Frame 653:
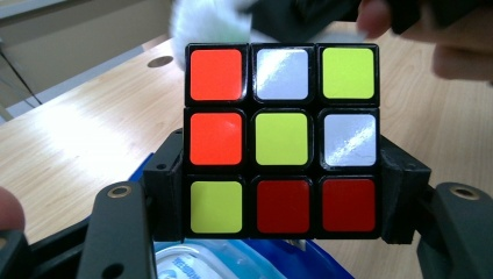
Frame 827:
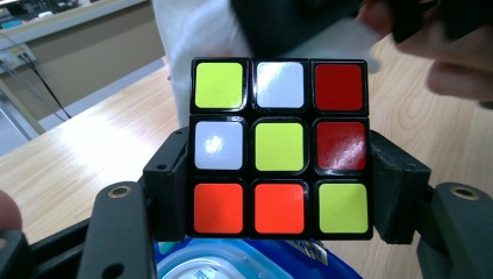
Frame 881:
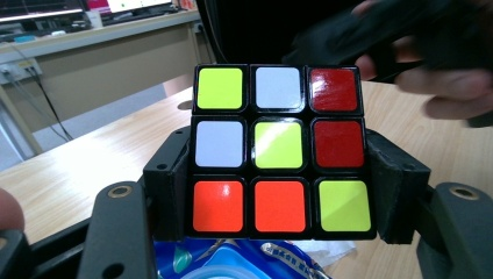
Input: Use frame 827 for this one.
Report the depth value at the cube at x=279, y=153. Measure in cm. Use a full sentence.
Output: Relative to the camera, the cube at x=279, y=153 sits at a depth of 8.2 cm.
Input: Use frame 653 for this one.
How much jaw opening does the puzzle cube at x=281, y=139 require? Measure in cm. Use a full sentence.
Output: The width of the puzzle cube at x=281, y=139 is 5.9 cm.
